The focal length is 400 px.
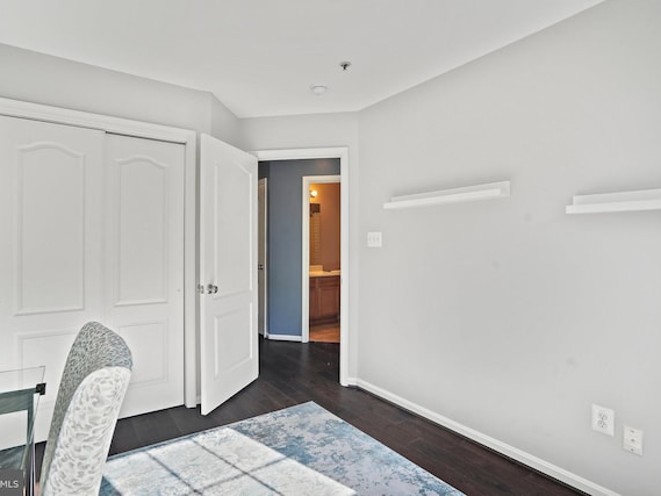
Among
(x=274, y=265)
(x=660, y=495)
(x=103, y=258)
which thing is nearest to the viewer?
(x=660, y=495)

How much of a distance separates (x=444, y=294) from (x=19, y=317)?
2.72 meters

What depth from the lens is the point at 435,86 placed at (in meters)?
2.85

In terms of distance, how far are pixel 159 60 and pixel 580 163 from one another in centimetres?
255

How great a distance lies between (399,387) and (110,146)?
9.08 feet

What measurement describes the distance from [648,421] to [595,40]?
1.83m

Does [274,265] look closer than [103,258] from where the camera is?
No

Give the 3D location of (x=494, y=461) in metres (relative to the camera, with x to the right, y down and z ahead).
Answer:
(0.94, 1.24, 2.34)

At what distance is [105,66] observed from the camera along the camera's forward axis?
2.62 m

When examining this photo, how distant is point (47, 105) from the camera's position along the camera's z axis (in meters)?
2.42

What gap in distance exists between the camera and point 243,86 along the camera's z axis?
9.72 feet

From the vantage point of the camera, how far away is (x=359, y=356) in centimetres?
353

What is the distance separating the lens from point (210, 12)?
6.63 ft

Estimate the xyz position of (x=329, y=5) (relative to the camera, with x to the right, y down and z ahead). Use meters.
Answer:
(-0.01, -1.21, 1.98)

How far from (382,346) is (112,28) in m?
2.86

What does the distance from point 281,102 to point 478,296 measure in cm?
215

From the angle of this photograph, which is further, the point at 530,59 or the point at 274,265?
the point at 274,265

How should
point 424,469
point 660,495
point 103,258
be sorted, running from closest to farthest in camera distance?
point 660,495, point 424,469, point 103,258

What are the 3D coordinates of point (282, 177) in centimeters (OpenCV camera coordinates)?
(-63, -93, 523)

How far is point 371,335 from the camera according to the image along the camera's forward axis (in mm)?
3419

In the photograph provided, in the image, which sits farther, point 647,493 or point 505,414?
point 505,414

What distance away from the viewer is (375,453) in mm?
2378

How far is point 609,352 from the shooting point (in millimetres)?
2003
